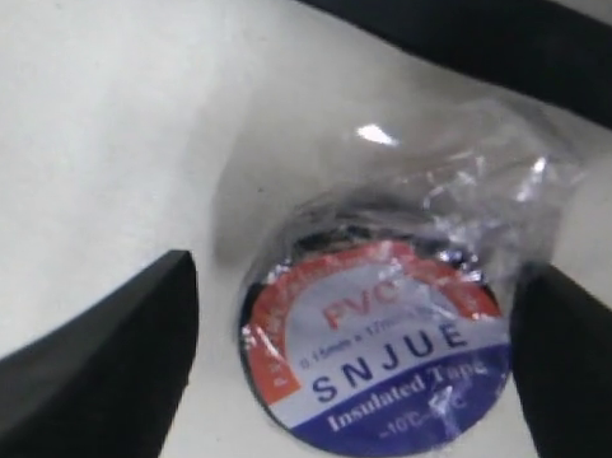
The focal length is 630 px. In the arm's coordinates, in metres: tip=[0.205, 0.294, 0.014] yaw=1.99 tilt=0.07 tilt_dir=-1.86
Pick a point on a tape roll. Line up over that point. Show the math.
Tape roll: pixel (379, 353)
Spot straight below the gripper: (347, 321)
Error right in the picture ≈ 0.007 m
Error up in the picture ≈ -0.006 m
Picture right, in the arm's axes = (cos(yaw), sin(yaw)) = (cos(1.99), sin(1.99)) = (-0.407, 0.913)
Picture up, in the arm's axes = (-sin(yaw), cos(yaw)) = (-0.913, -0.407)
Move = error right × picture right + error up × picture up = 0.007 × (-0.407, 0.913) + (-0.006) × (-0.913, -0.407) = (0.003, 0.009) m
Target = tip + move = (0.205, 0.294) + (0.003, 0.009) = (0.208, 0.303) m
Length of the move = √(0.003² + 0.009²) = 0.009 m
Lined up before the move (within 0.02 m)? 0.009 < 0.02, so yes
